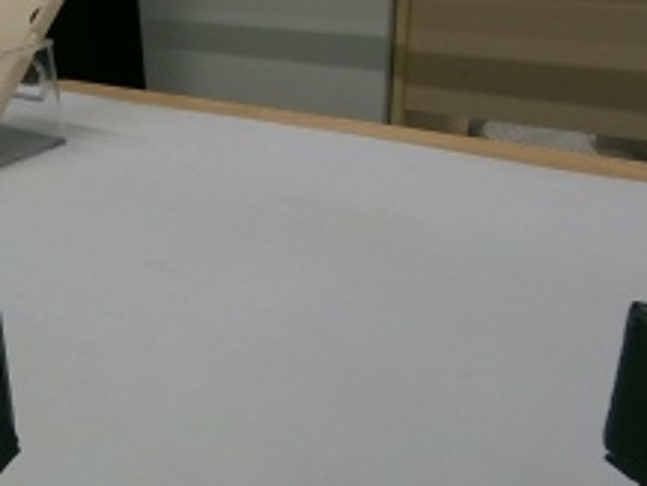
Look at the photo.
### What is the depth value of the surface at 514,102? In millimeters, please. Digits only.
1500

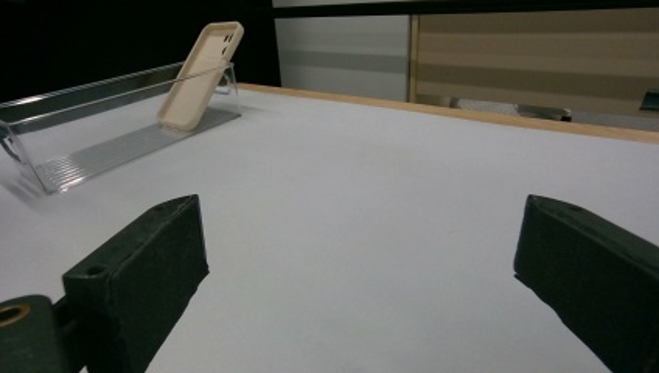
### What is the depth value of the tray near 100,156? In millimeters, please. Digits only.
360

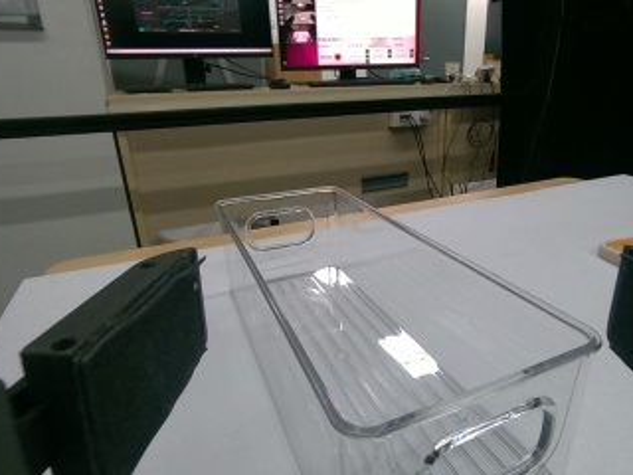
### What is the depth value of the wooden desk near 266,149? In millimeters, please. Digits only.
1513

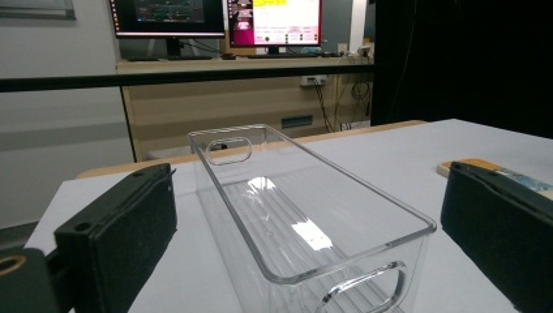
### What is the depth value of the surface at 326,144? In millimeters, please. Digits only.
520

